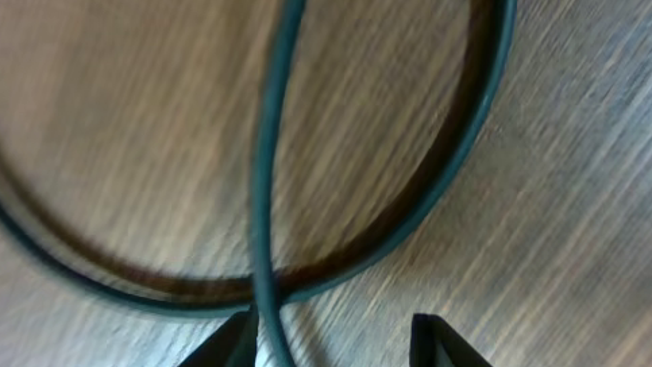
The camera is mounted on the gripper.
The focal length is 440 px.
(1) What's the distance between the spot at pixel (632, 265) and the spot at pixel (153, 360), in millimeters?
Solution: approximately 132 millimeters
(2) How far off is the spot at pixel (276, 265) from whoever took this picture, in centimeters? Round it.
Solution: approximately 12 centimeters
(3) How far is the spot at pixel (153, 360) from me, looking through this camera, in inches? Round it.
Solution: approximately 5 inches
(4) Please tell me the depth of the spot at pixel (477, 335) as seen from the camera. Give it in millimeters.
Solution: approximately 113 millimeters
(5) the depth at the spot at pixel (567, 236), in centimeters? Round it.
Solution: approximately 11 centimeters
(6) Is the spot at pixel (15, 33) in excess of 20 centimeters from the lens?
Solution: no
